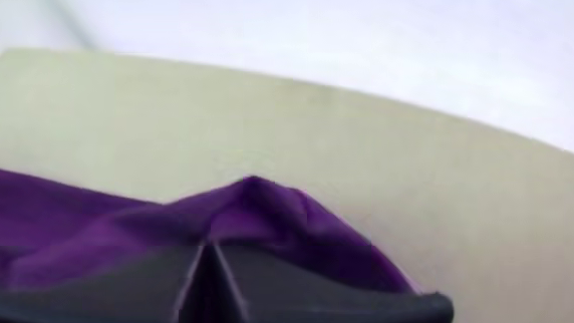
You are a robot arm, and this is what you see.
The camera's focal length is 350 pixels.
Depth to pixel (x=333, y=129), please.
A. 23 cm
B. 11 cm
A. 23 cm
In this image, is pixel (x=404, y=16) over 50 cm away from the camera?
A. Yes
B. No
B. No
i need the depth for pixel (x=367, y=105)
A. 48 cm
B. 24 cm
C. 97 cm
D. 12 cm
B. 24 cm
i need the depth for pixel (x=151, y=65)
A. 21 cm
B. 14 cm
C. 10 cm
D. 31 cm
D. 31 cm
